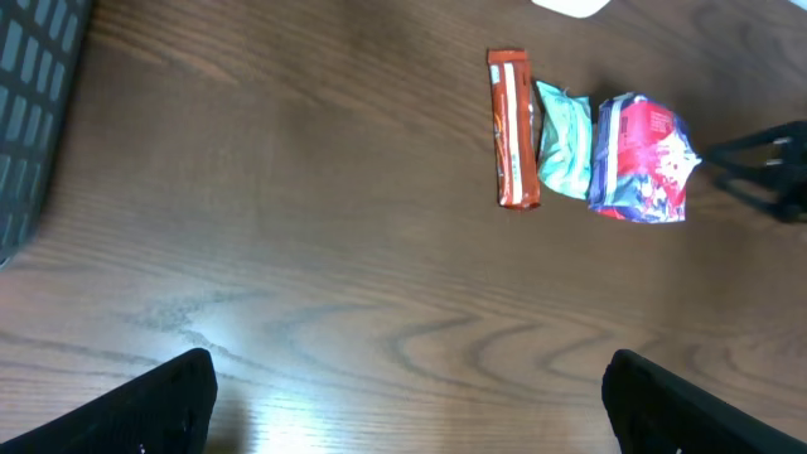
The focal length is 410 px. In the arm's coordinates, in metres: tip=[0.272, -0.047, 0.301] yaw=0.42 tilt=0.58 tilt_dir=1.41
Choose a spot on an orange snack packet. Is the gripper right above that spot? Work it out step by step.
Orange snack packet: pixel (511, 75)
Going straight down, the gripper lands at: (292, 267)
Offset right in the image ≈ 0.224 m
Offset up in the image ≈ 0.209 m
Image right, in the arm's axes = (cos(yaw), sin(yaw)) = (cos(0.42), sin(0.42)) = (0.913, 0.408)
Image up, in the arm's axes = (-sin(yaw), cos(yaw)) = (-0.408, 0.913)
Move = offset right · image right + offset up · image up = 0.224 · (0.913, 0.408) + 0.209 · (-0.408, 0.913) = (0.119, 0.282) m
Goal = tip + move = (0.272, -0.047) + (0.119, 0.282) = (0.391, 0.235) m
Distance to move = √(0.119² + 0.282²) = 0.306 m
Lined up (within 0.02 m)? 0.306 ≥ 0.02, so no
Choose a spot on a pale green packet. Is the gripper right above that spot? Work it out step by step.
Pale green packet: pixel (564, 158)
Going straight down, the gripper lands at: (292, 267)
Offset right in the image ≈ 0.283 m
Offset up in the image ≈ 0.120 m
Image right, in the arm's axes = (cos(yaw), sin(yaw)) = (cos(0.42), sin(0.42)) = (0.913, 0.408)
Image up, in the arm's axes = (-sin(yaw), cos(yaw)) = (-0.408, 0.913)
Move = offset right · image right + offset up · image up = 0.283 · (0.913, 0.408) + 0.120 · (-0.408, 0.913) = (0.209, 0.225) m
Goal = tip + move = (0.272, -0.047) + (0.209, 0.225) = (0.481, 0.178) m
Distance to move = √(0.209² + 0.225²) = 0.307 m
Lined up (within 0.02 m)? 0.307 ≥ 0.02, so no
